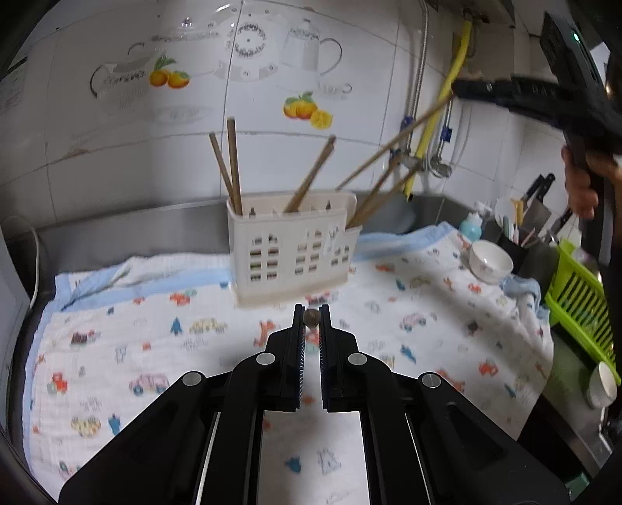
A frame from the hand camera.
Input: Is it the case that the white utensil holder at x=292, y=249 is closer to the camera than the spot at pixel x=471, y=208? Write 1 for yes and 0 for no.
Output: 1
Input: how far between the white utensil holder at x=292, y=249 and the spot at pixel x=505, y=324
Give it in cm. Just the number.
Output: 43.9
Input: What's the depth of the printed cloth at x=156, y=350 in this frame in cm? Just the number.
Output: 23.0
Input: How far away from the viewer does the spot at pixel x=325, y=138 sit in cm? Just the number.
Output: 41.5
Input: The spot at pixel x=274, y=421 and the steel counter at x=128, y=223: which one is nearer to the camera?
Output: spot at pixel x=274, y=421
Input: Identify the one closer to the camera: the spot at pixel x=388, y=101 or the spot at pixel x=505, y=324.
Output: spot at pixel x=505, y=324
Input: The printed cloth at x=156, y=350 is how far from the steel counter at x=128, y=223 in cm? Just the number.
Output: 20.0
